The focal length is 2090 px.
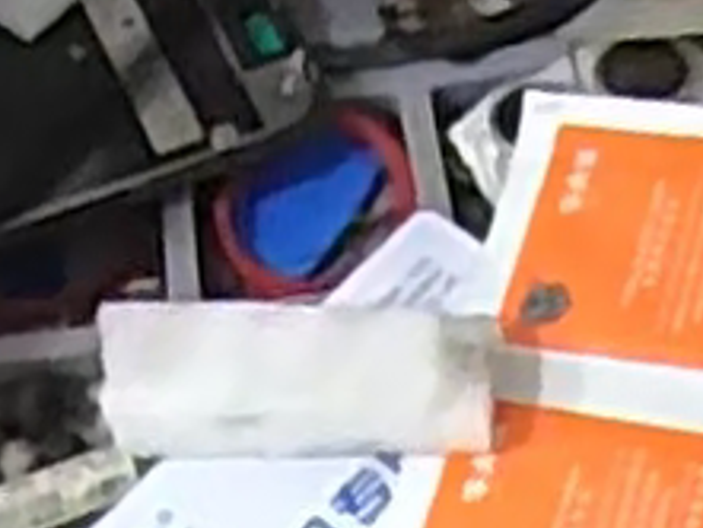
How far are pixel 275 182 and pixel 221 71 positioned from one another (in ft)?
0.07

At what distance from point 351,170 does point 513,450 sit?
0.07 meters

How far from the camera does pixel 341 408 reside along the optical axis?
284mm

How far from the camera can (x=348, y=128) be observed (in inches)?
13.47

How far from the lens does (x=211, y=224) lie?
334 mm

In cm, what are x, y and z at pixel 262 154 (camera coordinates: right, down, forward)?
(-1.4, -1.8, 33.9)

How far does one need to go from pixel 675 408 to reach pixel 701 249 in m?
0.03

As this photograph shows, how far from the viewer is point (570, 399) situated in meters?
0.29

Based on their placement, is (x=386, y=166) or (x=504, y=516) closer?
(x=504, y=516)

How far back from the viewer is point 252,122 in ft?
1.10

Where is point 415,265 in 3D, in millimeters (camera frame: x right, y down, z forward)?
(9, 0, 310)

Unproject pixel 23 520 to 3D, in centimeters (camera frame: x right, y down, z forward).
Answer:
(-4.6, 3.6, 29.3)

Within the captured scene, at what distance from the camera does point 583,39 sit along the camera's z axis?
338 millimetres

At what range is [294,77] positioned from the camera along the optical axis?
0.34m

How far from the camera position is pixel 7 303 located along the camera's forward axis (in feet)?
1.11

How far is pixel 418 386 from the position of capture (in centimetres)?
28.4

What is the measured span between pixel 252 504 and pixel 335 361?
0.075 feet

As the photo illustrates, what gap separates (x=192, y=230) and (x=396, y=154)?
0.119ft

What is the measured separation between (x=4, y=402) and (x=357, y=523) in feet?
0.21
